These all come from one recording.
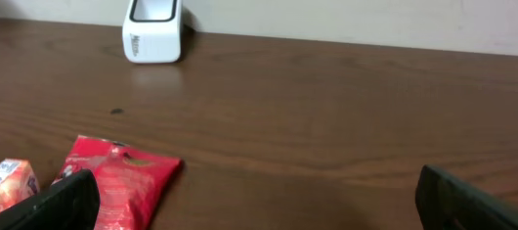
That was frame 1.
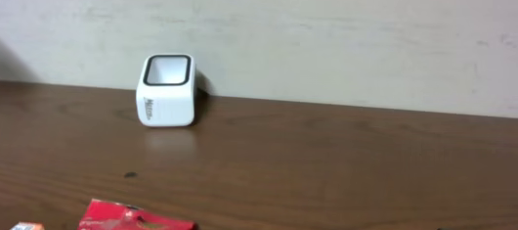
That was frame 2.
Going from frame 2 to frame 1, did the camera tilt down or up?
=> Down
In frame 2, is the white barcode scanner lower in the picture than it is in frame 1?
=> Yes
